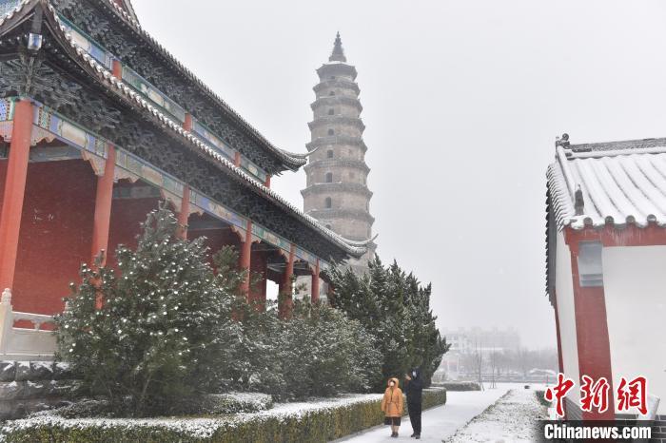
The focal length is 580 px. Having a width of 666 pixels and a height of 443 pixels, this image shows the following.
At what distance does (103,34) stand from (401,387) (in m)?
13.0

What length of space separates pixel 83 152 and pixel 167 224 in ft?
10.7

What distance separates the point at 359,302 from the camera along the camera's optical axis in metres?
18.3

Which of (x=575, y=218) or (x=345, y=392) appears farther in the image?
(x=345, y=392)

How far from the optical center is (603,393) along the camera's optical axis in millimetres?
6945

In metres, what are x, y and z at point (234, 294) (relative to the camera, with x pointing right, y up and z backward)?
(-1.84, -1.36, -10.81)

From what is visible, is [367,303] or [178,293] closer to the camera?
[178,293]

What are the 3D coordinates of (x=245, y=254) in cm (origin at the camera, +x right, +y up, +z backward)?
(-263, -99, -1741)

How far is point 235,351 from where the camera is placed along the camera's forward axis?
32.4ft

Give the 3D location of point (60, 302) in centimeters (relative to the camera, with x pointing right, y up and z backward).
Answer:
(-641, -191, -1358)

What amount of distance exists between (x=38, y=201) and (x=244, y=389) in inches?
261

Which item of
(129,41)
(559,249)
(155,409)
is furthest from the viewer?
(129,41)

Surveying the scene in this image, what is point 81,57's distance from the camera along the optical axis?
30.2ft

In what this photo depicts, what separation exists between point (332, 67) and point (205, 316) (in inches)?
1622

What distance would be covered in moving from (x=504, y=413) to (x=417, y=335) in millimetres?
3347

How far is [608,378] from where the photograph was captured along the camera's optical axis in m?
6.98

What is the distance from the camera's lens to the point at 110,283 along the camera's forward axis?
8.10 m

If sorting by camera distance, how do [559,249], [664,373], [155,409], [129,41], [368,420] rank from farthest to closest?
[129,41], [368,420], [559,249], [155,409], [664,373]

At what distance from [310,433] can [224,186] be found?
8.11 meters

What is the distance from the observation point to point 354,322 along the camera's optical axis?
1574 centimetres

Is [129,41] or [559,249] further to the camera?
[129,41]

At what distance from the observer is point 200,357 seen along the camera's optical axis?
850cm

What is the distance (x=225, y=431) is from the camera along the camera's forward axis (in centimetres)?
730
